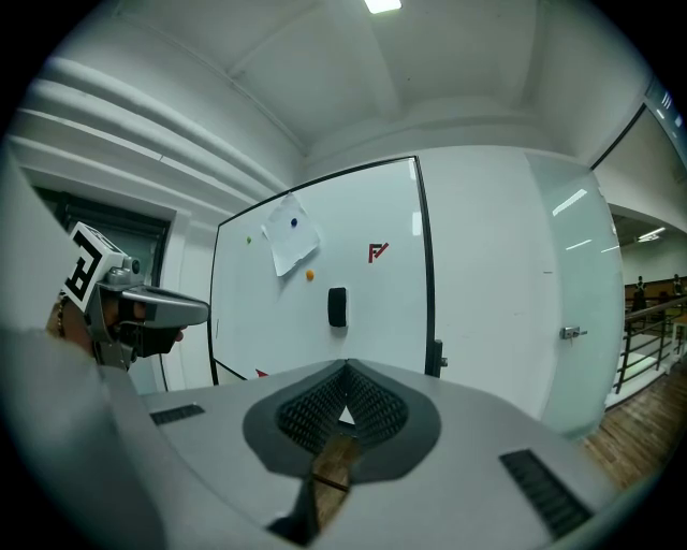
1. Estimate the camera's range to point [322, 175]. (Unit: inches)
approx. 68.6 inches
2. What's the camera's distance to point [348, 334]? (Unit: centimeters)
approx. 47.1 centimeters
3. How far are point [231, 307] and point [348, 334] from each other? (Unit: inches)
approx. 26.1 inches
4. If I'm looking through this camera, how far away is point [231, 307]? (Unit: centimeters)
approx. 74.2 centimeters
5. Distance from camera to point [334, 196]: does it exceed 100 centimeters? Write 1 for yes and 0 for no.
0
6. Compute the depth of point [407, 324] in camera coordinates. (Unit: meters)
approx. 0.408 meters
